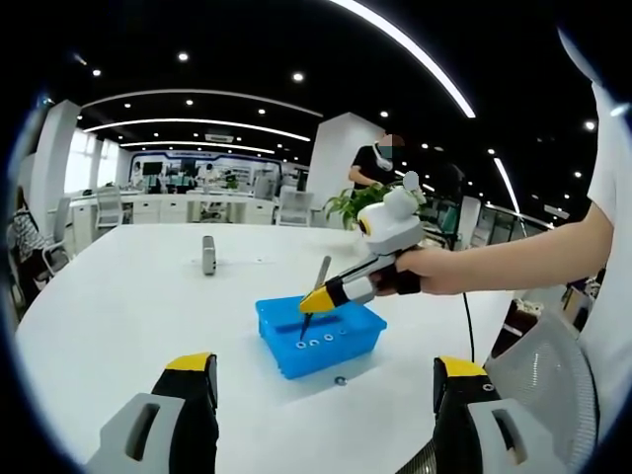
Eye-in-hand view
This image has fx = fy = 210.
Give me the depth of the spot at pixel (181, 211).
2003 millimetres
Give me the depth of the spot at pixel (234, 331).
285 millimetres
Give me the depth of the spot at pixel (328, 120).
3214 millimetres
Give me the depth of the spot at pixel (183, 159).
3841 millimetres
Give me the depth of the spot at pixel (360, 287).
229 millimetres
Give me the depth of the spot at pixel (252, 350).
258 millimetres
